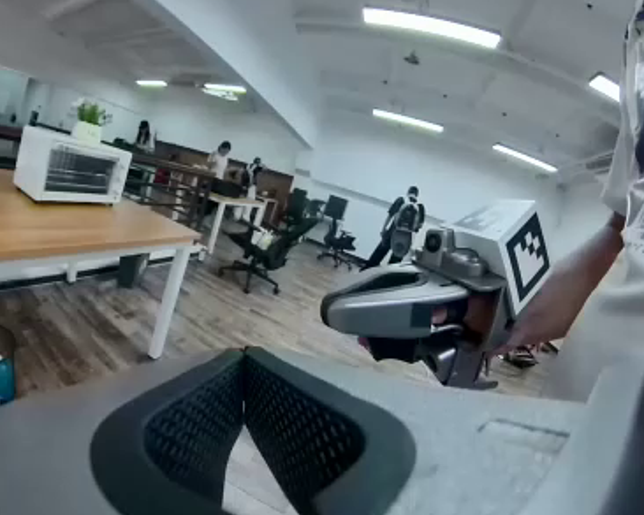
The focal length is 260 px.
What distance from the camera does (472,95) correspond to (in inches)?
155.80

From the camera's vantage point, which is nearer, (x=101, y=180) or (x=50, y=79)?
(x=101, y=180)

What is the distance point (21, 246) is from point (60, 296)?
1.33 m

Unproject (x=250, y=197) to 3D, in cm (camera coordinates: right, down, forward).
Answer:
(-111.3, -94.7, 404.7)

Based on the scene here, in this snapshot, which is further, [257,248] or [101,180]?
[257,248]

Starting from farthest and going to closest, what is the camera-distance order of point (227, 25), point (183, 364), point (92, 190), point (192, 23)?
1. point (227, 25)
2. point (192, 23)
3. point (92, 190)
4. point (183, 364)

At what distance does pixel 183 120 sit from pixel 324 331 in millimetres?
6010

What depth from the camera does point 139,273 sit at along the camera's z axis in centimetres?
187.1

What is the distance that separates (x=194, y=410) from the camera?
0.07 metres

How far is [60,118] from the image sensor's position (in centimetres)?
367.2

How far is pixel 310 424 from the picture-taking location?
0.263ft

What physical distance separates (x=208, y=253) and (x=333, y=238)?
104.93 inches

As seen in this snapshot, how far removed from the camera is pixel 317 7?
2701 millimetres

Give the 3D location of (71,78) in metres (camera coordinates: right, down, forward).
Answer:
(-5.593, -4.093, 3.422)

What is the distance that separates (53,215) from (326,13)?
4027 millimetres

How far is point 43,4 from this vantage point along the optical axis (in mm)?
1675

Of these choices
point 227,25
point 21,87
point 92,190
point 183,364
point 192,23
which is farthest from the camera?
point 21,87

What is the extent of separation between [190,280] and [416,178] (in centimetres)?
500.0

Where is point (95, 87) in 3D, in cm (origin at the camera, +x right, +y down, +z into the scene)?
(-544.1, -421.1, 413.0)

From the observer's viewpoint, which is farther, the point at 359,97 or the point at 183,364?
the point at 359,97

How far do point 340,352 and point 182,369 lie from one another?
241.9 centimetres

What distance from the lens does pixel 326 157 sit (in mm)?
5840

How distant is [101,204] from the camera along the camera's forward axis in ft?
3.10
